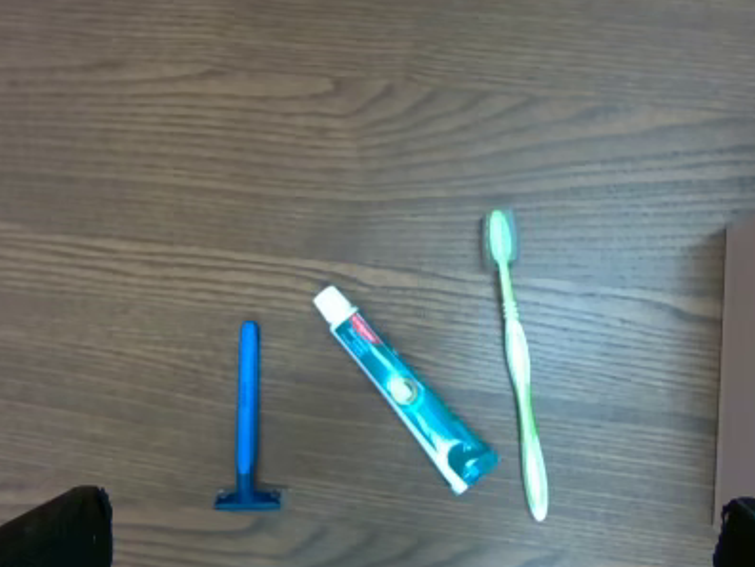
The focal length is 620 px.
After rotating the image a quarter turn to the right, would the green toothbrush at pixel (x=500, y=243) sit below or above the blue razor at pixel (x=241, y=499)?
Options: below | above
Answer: below
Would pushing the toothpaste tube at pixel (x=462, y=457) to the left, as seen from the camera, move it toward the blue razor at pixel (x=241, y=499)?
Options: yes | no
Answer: yes
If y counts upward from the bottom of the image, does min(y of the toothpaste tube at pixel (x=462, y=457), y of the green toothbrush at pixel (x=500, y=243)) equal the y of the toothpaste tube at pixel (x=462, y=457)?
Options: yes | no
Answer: yes
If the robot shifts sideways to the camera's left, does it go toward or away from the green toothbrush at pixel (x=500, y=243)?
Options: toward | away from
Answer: away from
